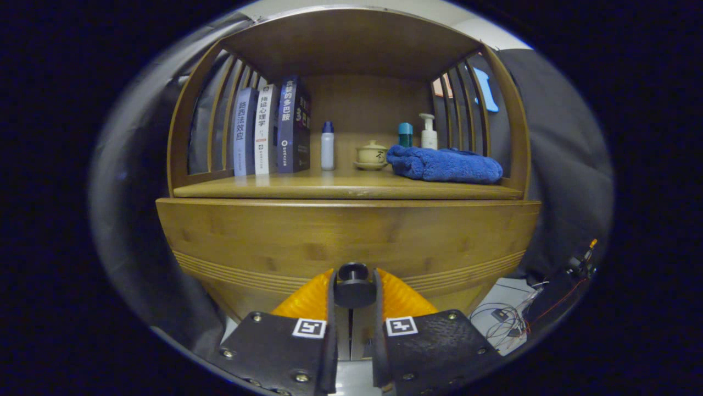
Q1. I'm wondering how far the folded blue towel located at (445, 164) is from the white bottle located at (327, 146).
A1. About 27.7 centimeters.

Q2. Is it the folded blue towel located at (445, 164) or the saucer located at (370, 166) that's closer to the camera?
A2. The folded blue towel.

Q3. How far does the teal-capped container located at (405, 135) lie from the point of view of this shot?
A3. About 40.2 centimeters.

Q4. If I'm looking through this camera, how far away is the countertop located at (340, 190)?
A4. About 18.2 centimeters.

